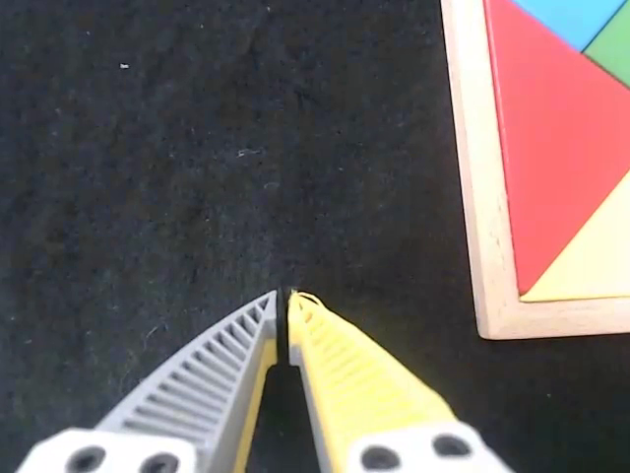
**I want to know how far point (406,189) is from the camera. Round it. Tell me briefly.**
5 inches.

**I want to know how far point (206,120) is from the camera. Round it. Tell me briefly.**
6 inches.

**I want to know how far point (398,285) is from the camera. Round it. Tell me briefly.**
5 inches.

